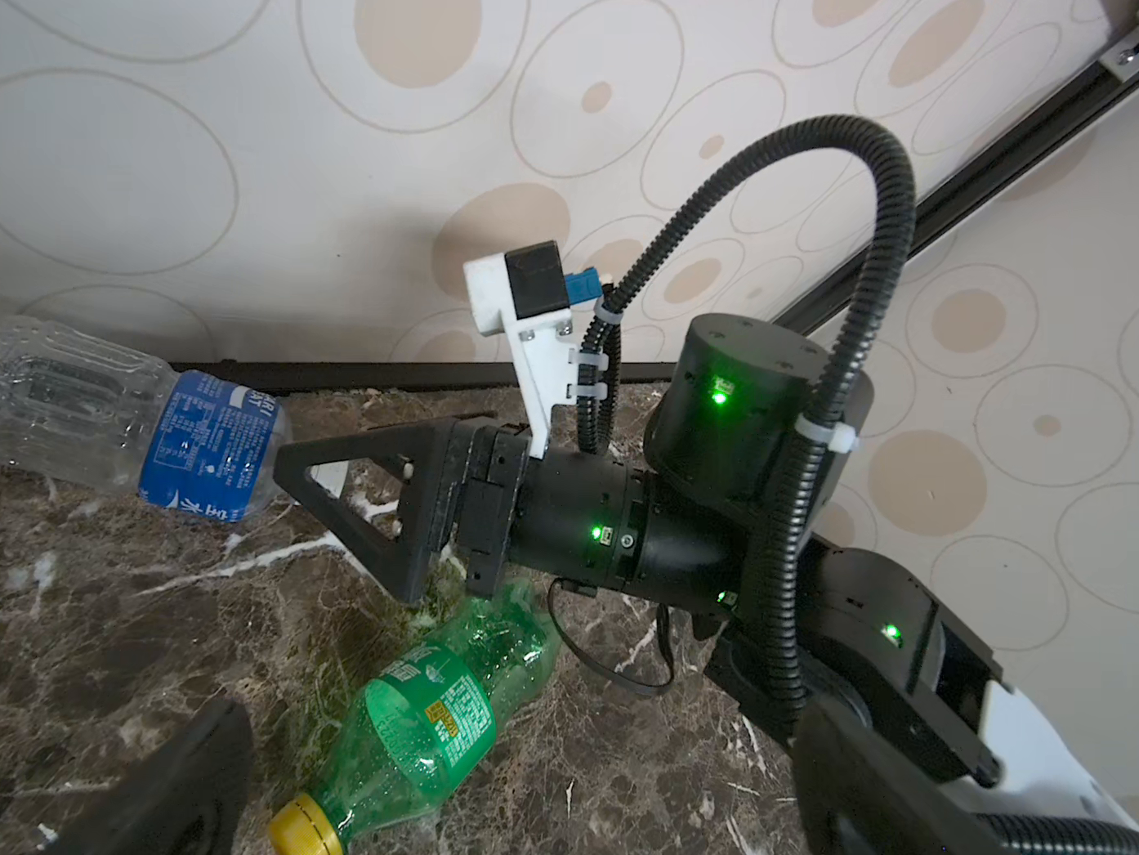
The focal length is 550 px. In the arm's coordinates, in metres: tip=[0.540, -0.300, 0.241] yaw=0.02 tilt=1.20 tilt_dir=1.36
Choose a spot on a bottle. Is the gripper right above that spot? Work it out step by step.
Bottle: pixel (64, 405)
Going straight down, the gripper lands at: (275, 826)
Offset right in the image ~ -0.126 m
Offset up in the image ~ 0.135 m
Image right, in the arm's axes = (cos(yaw), sin(yaw)) = (cos(0.02), sin(0.02)) = (1.000, 0.020)
Image up, in the arm's axes = (-sin(yaw), cos(yaw)) = (-0.020, 1.000)
Move = offset right * image right + offset up * image up = -0.126 * (1.000, 0.020) + 0.135 * (-0.020, 1.000) = (-0.129, 0.132) m
Target = tip + move = (0.540, -0.300) + (-0.129, 0.132) = (0.411, -0.168) m
Distance to move = sqrt((-0.129)**2 + 0.132**2) = 0.185 m
Lined up (within 0.02 m)? 0.185 >= 0.02, so no
